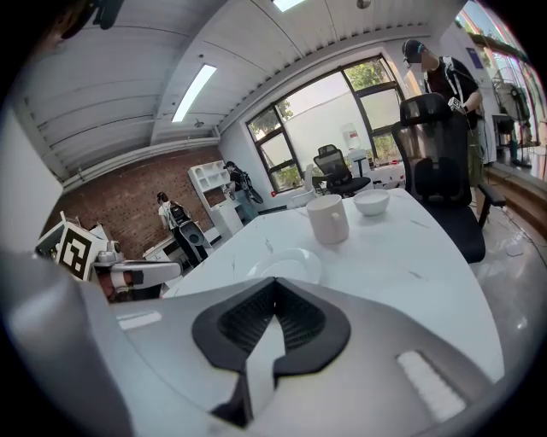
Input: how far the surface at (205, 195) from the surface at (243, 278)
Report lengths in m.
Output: 3.25 meters.
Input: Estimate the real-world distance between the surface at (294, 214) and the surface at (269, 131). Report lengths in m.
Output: 3.20 meters.
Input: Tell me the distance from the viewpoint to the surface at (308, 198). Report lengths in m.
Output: 1.63 meters.
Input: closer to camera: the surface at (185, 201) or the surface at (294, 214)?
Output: The surface at (294, 214).
